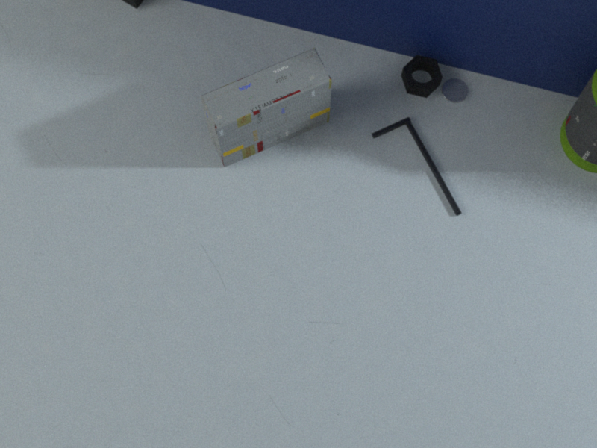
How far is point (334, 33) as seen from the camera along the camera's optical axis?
726mm

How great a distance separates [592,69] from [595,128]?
5.3 cm

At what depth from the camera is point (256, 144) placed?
687 mm

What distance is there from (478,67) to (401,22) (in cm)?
7.2

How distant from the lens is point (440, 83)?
2.350 ft

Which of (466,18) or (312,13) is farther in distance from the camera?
(312,13)

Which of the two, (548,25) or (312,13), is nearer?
(548,25)

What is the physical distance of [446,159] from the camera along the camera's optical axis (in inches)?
27.64

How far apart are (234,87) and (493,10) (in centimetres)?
17.7

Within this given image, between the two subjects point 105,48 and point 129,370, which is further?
point 105,48

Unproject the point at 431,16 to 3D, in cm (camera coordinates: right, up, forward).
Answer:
(9.1, 14.2, 66.5)

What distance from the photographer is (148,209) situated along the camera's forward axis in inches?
27.23

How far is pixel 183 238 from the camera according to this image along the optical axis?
68.5 cm

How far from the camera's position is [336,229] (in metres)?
0.687

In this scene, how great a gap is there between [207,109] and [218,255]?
4.19 inches

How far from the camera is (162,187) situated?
696mm

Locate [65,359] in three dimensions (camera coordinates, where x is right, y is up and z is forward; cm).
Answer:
(-15.8, -9.2, 66.0)
